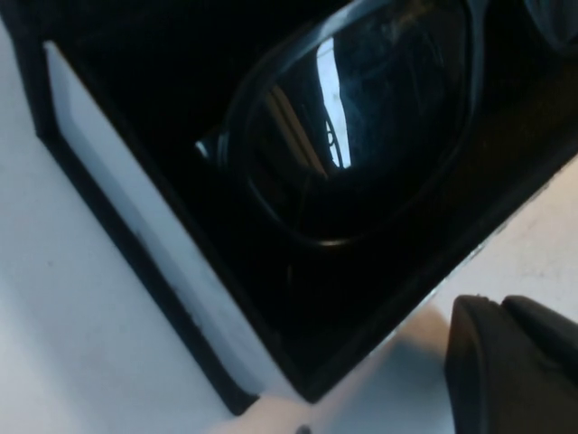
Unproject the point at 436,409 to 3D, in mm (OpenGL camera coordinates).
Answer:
(33, -40, -119)

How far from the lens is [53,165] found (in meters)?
0.113

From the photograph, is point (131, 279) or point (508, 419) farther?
point (131, 279)

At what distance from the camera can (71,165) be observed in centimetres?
11.1

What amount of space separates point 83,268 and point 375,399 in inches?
2.60

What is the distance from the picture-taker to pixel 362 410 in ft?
0.378

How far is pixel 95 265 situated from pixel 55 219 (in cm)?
1.2

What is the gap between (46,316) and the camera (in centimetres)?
10.6

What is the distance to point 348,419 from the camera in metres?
0.114

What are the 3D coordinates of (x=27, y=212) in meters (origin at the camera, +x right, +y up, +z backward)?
(-0.051, 0.002, -0.110)

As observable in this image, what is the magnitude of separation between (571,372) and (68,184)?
0.320 ft

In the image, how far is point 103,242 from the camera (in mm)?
112

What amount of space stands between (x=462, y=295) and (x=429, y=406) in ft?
0.084

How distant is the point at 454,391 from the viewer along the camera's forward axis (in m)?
0.108

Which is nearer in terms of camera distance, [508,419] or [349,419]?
[508,419]

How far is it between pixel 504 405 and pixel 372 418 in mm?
47

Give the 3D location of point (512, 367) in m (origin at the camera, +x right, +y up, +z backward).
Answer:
(0.034, -0.022, -0.083)

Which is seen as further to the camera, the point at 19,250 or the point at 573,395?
the point at 19,250

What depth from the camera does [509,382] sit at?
7.8 cm

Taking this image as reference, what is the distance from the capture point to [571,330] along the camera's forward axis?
96mm

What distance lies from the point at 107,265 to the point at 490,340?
0.242ft
